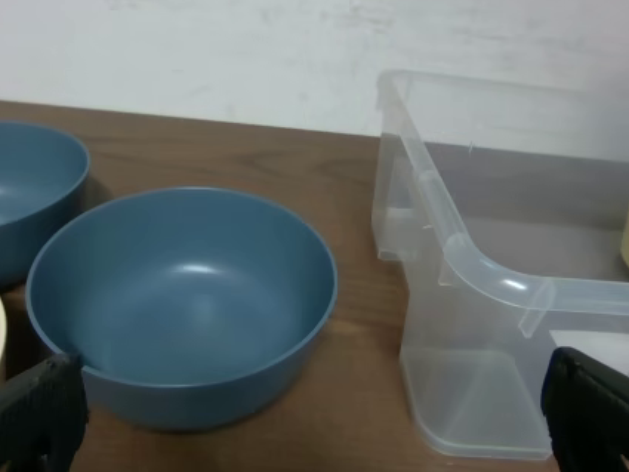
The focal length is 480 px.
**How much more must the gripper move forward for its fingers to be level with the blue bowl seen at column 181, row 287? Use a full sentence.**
The blue bowl seen at column 181, row 287 lies ahead of the gripper tips, along the gripper axis, by 21.0 centimetres.

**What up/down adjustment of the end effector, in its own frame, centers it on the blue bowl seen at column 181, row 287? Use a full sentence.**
The up/down offset of the blue bowl seen at column 181, row 287 from the tool axis, in the end effector's frame, is 13.0 centimetres down.

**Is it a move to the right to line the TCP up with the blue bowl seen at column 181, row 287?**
No

